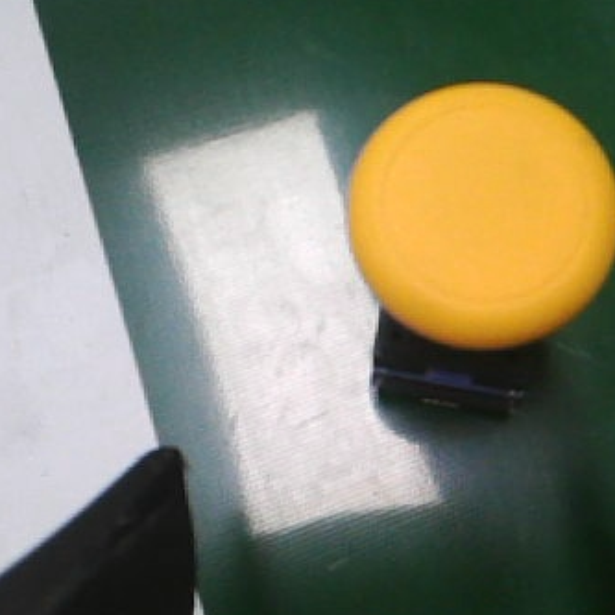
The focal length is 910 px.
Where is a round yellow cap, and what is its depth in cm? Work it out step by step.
Pixel: (484, 191)
Opposite edges: (485, 84), (485, 348)
Apparent span = 348 - 84 = 264 px
True span ~ 3.8 cm
Distance = focal length * true span / apparent span = 910 * 3.8 / 264 = 13.1 cm
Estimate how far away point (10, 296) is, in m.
0.267
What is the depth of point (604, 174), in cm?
12.7
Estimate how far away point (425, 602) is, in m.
0.178
